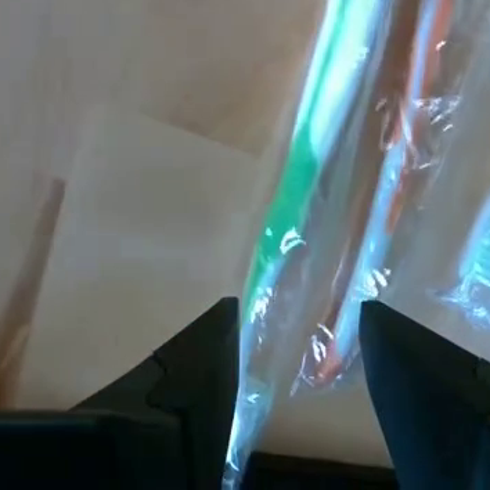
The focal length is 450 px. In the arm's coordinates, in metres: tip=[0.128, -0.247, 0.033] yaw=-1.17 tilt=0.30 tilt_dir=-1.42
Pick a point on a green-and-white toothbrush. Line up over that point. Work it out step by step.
Green-and-white toothbrush: at (260, 317)
Going straight down, the gripper lands at: (269, 280)
Error right in the image ≈ -0.002 m
Error up in the image ≈ -0.012 m
Image right, in the arm's axes = (cos(yaw), sin(yaw)) = (cos(-1.17), sin(-1.17)) = (0.390, -0.921)
Image up, in the arm's axes = (-sin(yaw), cos(yaw)) = (0.921, 0.390)
Move = error right × image right + error up × image up = -0.002 × (0.390, -0.921) + (-0.012) × (0.921, 0.390) = (-0.012, -0.003) m
Goal = tip + move = (0.128, -0.247) + (-0.012, -0.003) = (0.116, -0.250) m
Length of the move = √((-0.012)² + (-0.003)²) = 0.012 m
Lined up before moving (within 0.02 m)? 0.012 < 0.02, so yes
